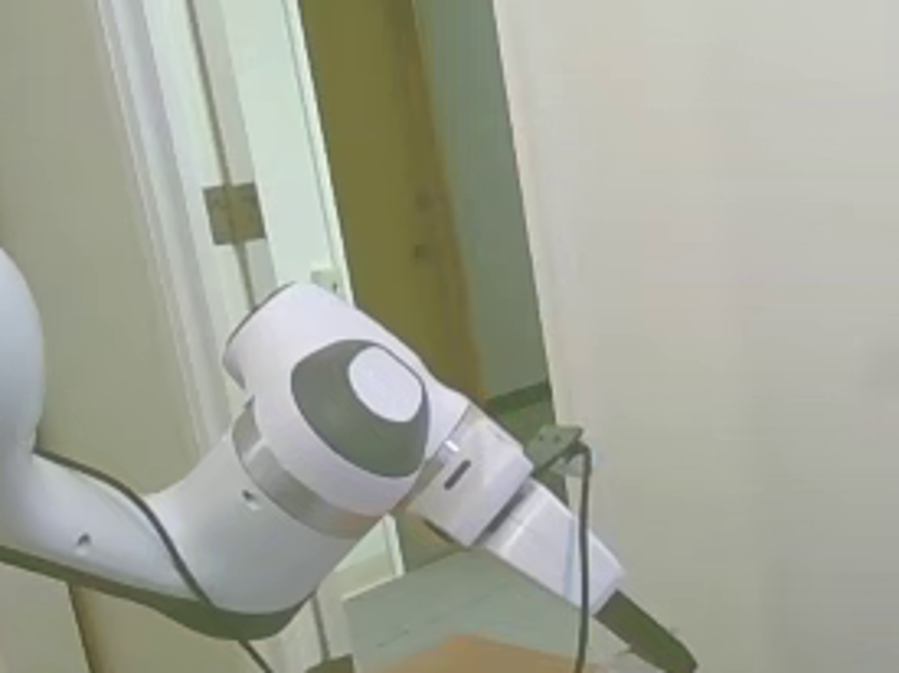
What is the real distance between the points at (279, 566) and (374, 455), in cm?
8.6
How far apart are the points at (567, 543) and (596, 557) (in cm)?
1.9
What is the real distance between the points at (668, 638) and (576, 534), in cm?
13.3
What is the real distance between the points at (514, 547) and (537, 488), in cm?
3.7
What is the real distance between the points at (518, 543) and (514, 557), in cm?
0.8
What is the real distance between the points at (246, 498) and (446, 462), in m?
0.13
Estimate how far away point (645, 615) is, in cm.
82.7
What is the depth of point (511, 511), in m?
0.75
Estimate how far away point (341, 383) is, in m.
0.68
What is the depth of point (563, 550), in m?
0.74
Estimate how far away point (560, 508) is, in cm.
73.9
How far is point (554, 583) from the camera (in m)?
0.74
